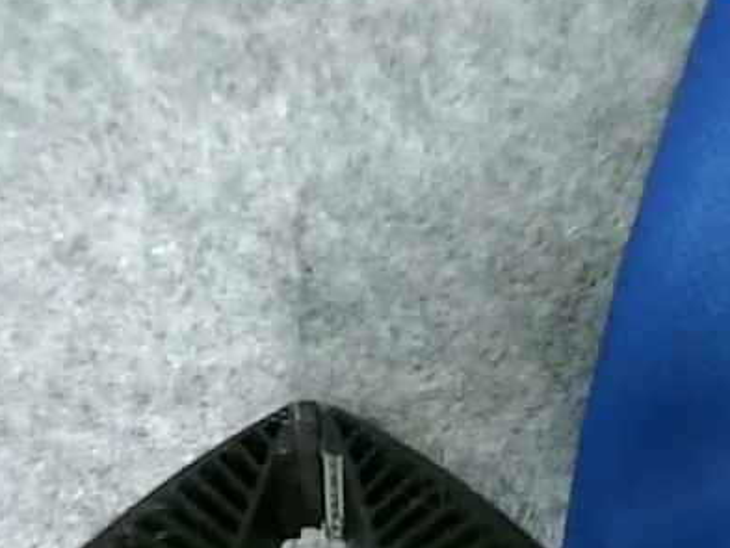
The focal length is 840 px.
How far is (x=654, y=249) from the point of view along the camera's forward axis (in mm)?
122

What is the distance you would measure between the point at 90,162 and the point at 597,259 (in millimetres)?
75

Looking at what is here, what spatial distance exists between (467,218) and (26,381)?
0.232ft

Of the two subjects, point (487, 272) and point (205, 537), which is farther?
point (487, 272)

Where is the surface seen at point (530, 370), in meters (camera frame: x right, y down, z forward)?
(0.026, 0.015, 0.131)

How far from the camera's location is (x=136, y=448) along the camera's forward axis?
0.131 m

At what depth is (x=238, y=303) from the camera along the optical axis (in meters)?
0.126

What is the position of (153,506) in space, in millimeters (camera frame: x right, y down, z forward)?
(-26, 28, 102)

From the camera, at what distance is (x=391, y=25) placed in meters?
0.116

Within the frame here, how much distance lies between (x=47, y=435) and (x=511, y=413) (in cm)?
7.2

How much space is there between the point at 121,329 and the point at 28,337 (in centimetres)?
1.4

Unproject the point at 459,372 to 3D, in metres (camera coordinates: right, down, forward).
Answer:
(0.015, 0.015, 0.131)

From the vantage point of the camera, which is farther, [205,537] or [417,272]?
[417,272]

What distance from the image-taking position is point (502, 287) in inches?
5.01

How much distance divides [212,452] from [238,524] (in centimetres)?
1.4

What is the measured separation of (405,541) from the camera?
97mm

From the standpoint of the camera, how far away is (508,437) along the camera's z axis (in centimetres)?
13.4

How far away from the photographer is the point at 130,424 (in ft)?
0.428

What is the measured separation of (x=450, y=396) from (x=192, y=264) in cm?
4.5

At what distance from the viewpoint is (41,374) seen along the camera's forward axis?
127mm
